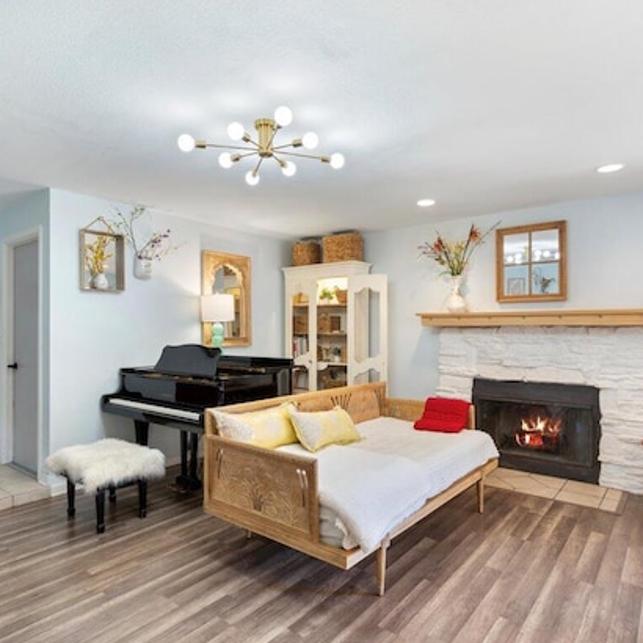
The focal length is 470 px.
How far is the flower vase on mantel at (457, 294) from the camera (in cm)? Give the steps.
Edges: (453, 276), (457, 312)
True size: about 35.1 cm
Size in pixels = sqrt((457 - 453)^2 + (312 - 276)^2) = 36 px
Depth = focal length * true size / size in pixels = 470 * 35.1 / 36 = 458.2 cm
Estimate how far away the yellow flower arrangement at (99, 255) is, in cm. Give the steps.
Edges: (99, 235), (99, 274)
True size: about 32.4 cm
Size in pixels = 274 - 235 = 39 px
Depth = focal length * true size / size in pixels = 470 * 32.4 / 39 = 390.5 cm
